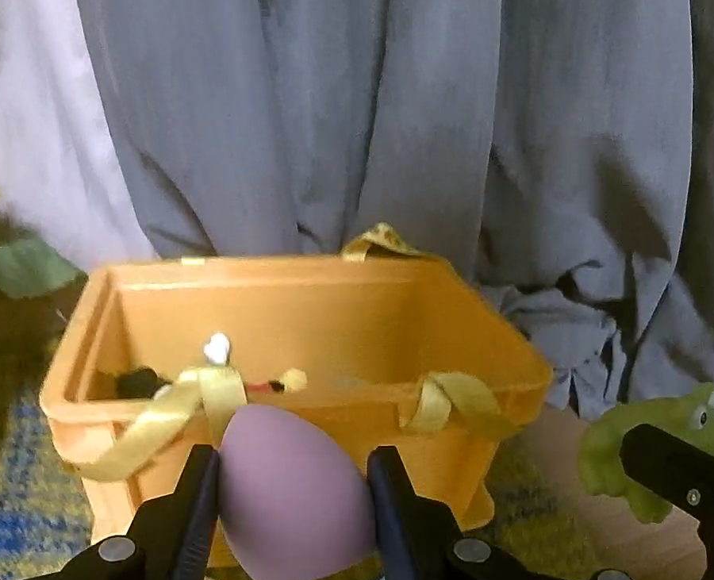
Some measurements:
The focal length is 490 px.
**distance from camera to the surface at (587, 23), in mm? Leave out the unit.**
341

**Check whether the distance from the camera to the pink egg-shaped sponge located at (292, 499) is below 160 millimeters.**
Yes

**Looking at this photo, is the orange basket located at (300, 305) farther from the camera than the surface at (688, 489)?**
Yes

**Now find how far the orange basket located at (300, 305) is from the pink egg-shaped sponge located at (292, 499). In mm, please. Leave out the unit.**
310

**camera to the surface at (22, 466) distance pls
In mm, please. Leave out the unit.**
312

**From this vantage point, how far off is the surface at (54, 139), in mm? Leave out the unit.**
340

